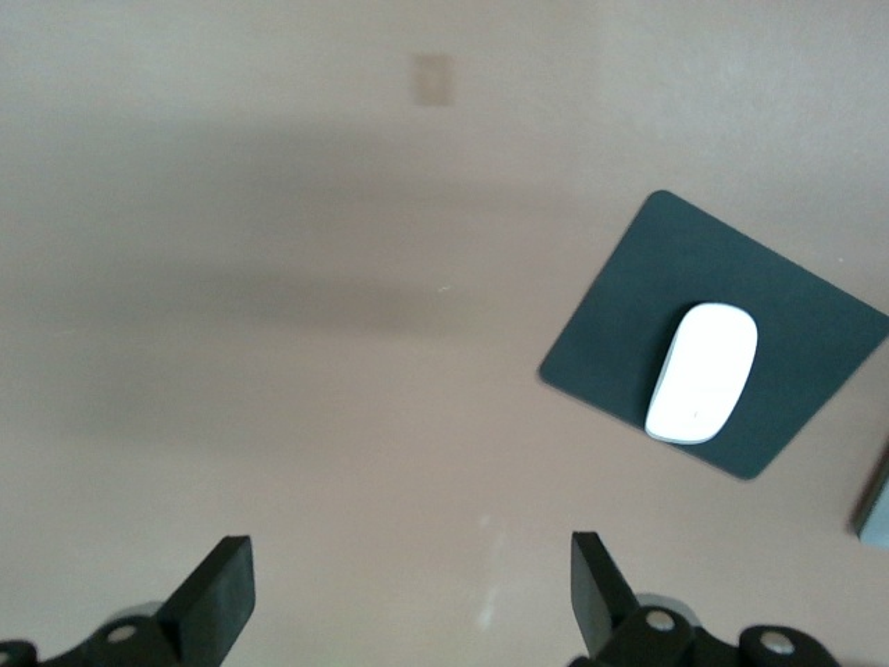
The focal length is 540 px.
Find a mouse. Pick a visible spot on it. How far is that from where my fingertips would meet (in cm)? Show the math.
Where the fingertips would meet: pixel (415, 543), depth: about 16.4 cm
Mouse: pixel (709, 361), depth: about 37.6 cm
Ahead = object depth - fingertip depth = 37.6 - 16.4 = 21.2 cm
Right of the fingertips: about 19.3 cm
Down from the fingertips: about -4.6 cm
Distance = sqrt(ahead^2 + right^2 + down^2) = sqrt(21.2^2 + 19.3^2 + (-4.6)^2) = 29.0 cm
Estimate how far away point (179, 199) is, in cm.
37.9
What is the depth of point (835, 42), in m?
0.317
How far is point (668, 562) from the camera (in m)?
0.479
